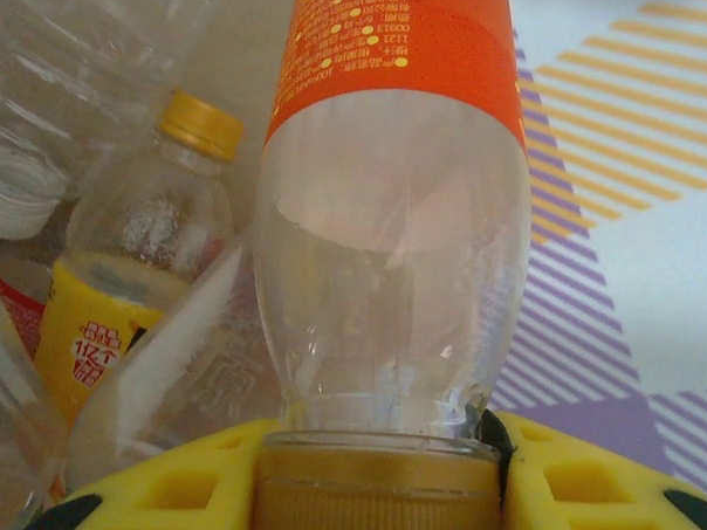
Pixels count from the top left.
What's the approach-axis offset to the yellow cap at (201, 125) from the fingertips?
0.117 metres
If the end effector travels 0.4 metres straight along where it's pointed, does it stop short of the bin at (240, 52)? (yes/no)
no
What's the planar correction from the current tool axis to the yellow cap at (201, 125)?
left 0.067 metres, then up 0.044 metres
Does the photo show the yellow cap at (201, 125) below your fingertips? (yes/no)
no
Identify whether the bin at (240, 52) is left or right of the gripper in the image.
left
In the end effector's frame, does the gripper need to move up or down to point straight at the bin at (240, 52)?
up
